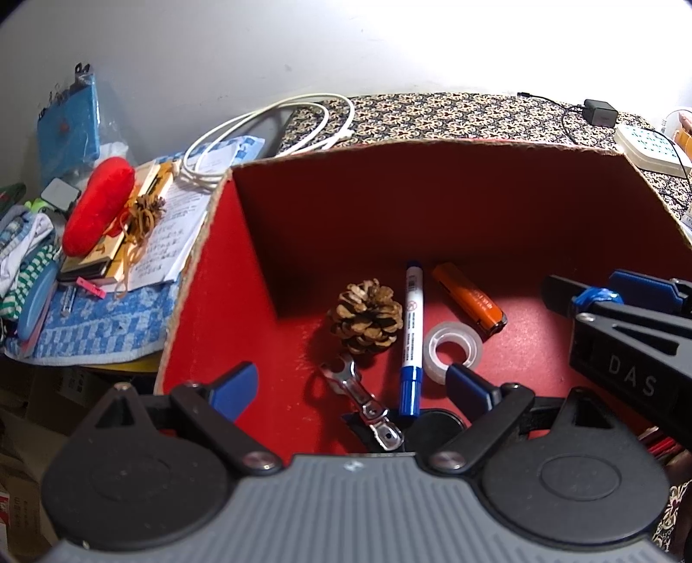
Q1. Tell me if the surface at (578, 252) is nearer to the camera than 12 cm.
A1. No.

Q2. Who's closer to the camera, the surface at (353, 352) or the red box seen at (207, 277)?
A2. The red box seen at (207, 277).

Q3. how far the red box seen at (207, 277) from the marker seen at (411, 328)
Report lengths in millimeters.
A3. 144 mm.

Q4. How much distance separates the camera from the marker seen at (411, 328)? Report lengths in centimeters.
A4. 23.2 cm.

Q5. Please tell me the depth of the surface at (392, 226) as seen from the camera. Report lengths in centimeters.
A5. 23.6 cm.

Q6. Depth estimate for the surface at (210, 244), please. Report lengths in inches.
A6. 6.3 in.

